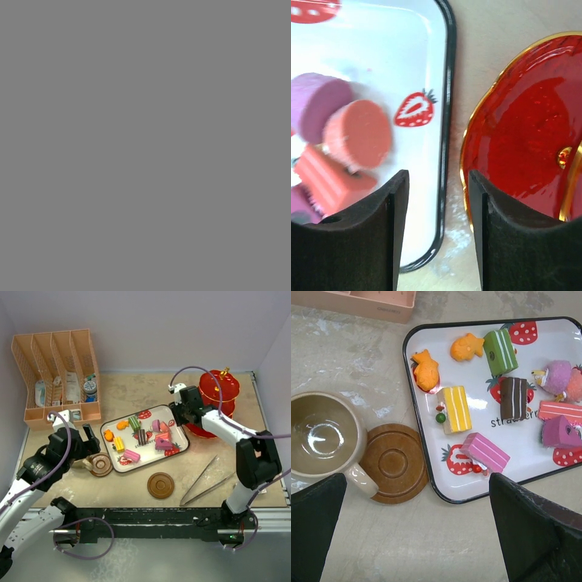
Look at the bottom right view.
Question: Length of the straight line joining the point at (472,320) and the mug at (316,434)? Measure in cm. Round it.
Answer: Best guess: 30 cm.

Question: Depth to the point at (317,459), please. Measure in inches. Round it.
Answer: Roughly 12 in.

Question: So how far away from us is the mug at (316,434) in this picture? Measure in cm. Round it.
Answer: Around 31 cm.

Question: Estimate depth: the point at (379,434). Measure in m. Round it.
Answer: The point at (379,434) sits about 0.33 m away.

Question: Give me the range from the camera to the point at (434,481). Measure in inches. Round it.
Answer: The camera is 14 in from the point at (434,481).

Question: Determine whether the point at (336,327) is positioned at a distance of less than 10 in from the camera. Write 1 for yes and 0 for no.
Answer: 0

